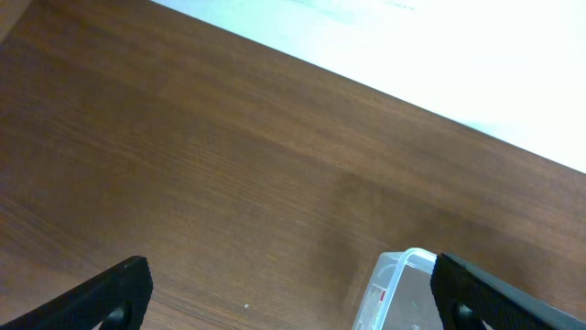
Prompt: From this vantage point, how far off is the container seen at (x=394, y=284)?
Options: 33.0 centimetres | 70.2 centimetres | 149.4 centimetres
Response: 33.0 centimetres

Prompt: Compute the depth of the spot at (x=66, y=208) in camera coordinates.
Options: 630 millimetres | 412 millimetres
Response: 412 millimetres

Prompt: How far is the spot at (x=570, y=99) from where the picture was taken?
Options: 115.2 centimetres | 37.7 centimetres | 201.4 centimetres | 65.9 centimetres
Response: 37.7 centimetres

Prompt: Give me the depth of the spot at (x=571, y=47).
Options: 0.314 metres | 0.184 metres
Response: 0.314 metres

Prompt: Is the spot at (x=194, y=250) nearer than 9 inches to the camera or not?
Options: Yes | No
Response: No

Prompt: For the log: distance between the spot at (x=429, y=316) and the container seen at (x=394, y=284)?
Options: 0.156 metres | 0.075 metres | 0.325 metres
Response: 0.156 metres

